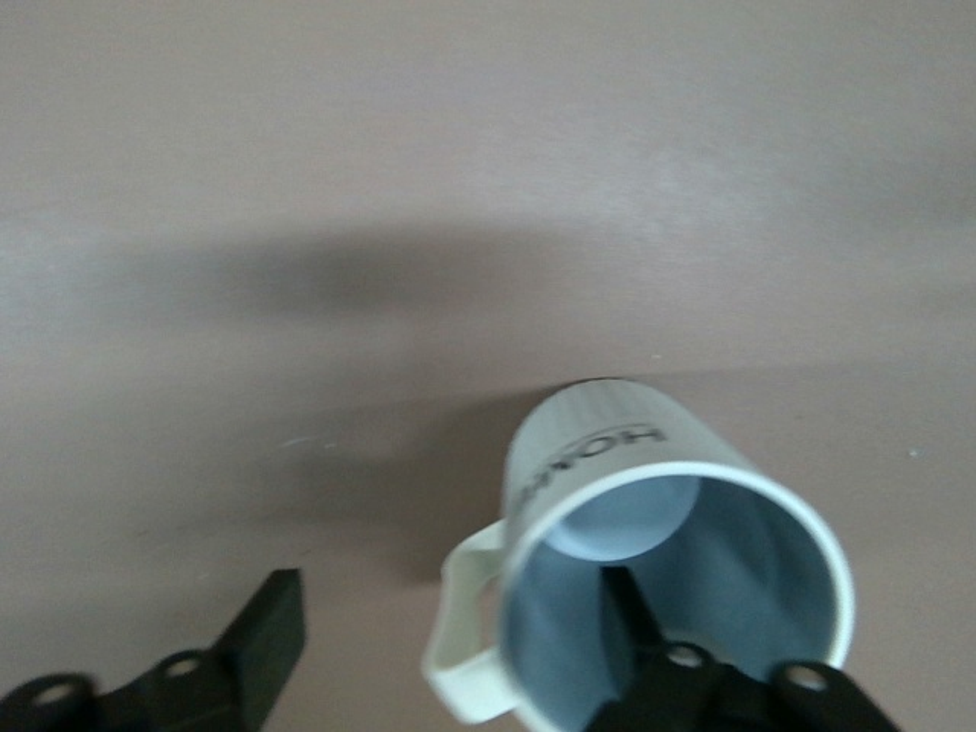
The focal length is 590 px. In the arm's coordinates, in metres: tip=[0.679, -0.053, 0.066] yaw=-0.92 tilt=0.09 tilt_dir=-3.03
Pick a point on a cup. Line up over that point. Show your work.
Cup: pixel (618, 479)
Going straight down, the gripper lands at: (470, 490)
Error right in the picture ~ 0.040 m
Error up in the picture ~ 0.041 m
Picture right, in the arm's axes = (cos(yaw), sin(yaw)) = (cos(-0.92), sin(-0.92)) = (0.606, -0.796)
Picture up, in the arm's axes = (-sin(yaw), cos(yaw)) = (0.796, 0.606)
Move = error right * picture right + error up * picture up = 0.040 * (0.606, -0.796) + 0.041 * (0.796, 0.606) = (0.057, -0.007) m
Goal = tip + move = (0.679, -0.053) + (0.057, -0.007) = (0.736, -0.060) m
Distance to move = sqrt(0.057**2 + (-0.007)**2) = 0.057 m
Lined up to begin with (within 0.02 m)? 0.057 >= 0.02, so no
